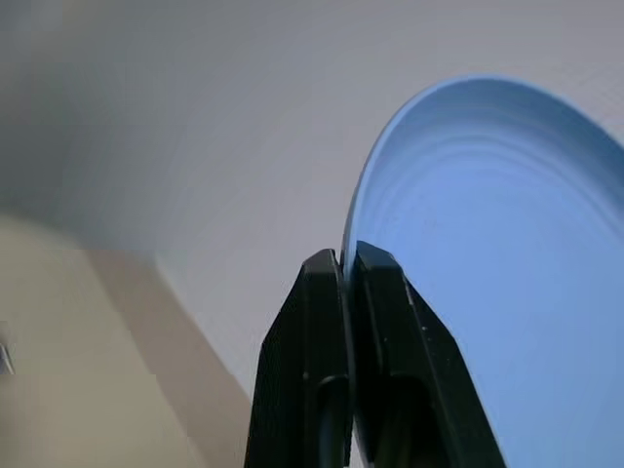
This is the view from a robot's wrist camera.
which nearer pixel [446, 382] vs the blue plate at [497, 272] = Pixel [446, 382].
range to pixel [537, 234] = 155 mm.
depth of pixel [532, 185] = 161 mm.
pixel [409, 202] distance to camera = 131 mm.
